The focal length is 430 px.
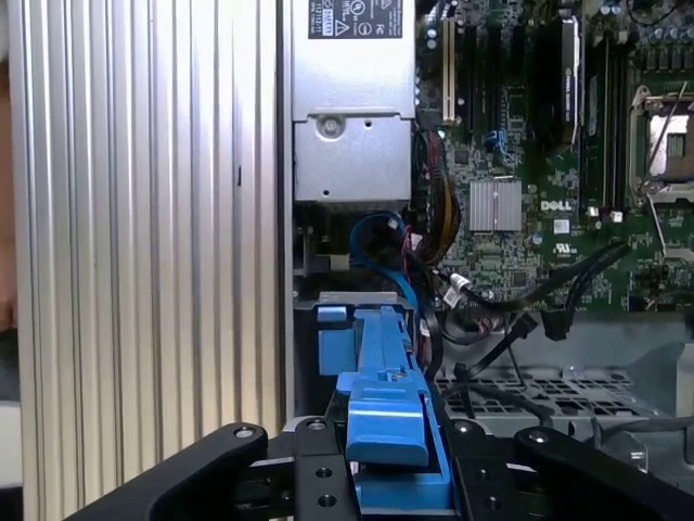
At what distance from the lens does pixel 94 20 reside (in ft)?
1.293

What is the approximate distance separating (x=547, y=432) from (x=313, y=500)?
6.6 centimetres

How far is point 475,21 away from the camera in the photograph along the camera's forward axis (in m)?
0.361

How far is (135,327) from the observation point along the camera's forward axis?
1.333ft

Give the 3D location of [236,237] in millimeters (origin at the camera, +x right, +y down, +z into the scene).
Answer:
(-103, -26, 399)

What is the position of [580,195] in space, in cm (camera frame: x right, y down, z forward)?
(20.0, -5.9, 36.5)

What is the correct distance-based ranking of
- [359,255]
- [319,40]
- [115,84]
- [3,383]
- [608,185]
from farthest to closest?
[3,383]
[115,84]
[608,185]
[359,255]
[319,40]

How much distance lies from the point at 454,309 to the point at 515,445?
10.82 inches

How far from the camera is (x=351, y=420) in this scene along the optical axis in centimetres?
10.6

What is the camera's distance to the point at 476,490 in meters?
0.084

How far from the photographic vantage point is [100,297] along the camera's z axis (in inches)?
15.85

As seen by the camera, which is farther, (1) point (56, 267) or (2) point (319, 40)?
(1) point (56, 267)

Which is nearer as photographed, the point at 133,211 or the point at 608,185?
the point at 608,185

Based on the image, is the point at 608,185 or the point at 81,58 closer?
the point at 608,185

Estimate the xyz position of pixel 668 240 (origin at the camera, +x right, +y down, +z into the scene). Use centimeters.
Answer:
(27.8, -2.1, 36.7)

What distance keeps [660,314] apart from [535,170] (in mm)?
175

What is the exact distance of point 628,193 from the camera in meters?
0.365

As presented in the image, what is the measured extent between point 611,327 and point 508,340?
0.109 metres

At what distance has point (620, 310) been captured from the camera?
373 millimetres

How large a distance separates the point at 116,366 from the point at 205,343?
0.299 feet

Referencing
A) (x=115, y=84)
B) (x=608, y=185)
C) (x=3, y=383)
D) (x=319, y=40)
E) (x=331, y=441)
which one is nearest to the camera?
(x=331, y=441)

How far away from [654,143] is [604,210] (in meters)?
0.075

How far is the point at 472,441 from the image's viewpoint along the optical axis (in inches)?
4.17
